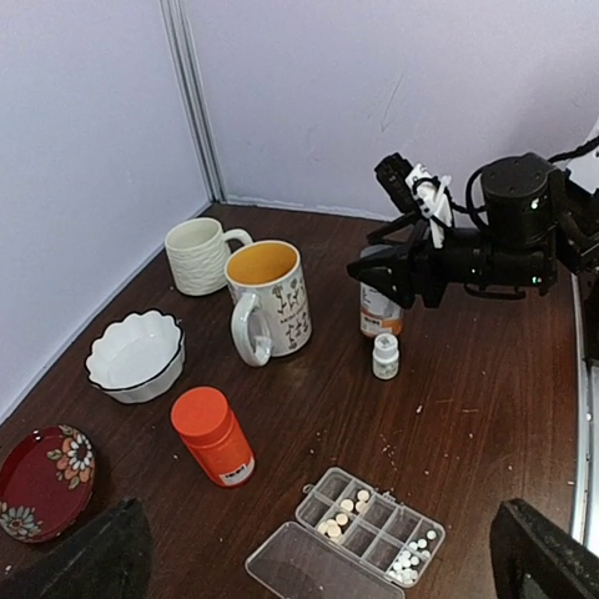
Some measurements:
If the image were rotated by two quarter turns, would the small orange bottle located at (202, 417) sit on the left or right? right
Drag the fluted white bowl located at (136, 361) horizontally toward the nearest side edge of the frame. Which of its sides is at the front, right or left? left
Would the horizontal pixel coordinate of the centre be larger than that of the small orange bottle located at (202, 417)? yes
